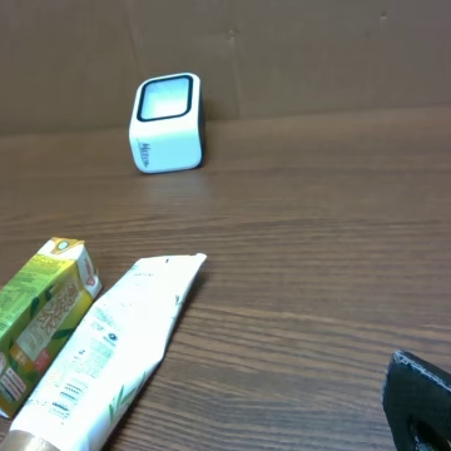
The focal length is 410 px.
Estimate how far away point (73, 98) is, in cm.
71.2
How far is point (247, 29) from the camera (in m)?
0.557
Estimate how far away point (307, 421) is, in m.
0.242
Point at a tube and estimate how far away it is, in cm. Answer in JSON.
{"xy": [109, 357], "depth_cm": 27.2}
